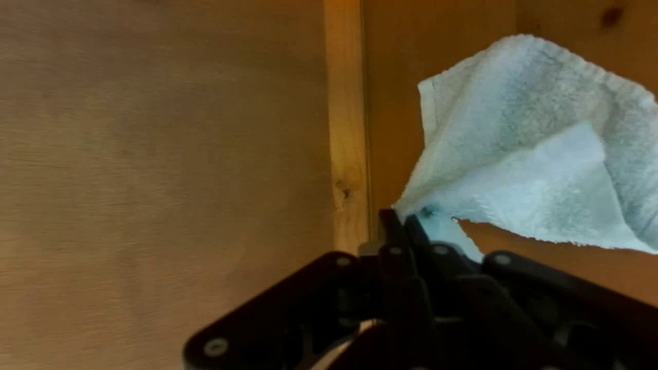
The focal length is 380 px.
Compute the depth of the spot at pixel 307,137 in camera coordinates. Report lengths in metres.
0.332
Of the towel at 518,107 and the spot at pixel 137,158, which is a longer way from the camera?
spot at pixel 137,158
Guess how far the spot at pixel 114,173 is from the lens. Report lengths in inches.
10.0
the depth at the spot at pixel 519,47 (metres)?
0.165
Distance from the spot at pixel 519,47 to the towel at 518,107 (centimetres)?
2.6
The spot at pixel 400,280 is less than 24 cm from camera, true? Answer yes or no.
yes
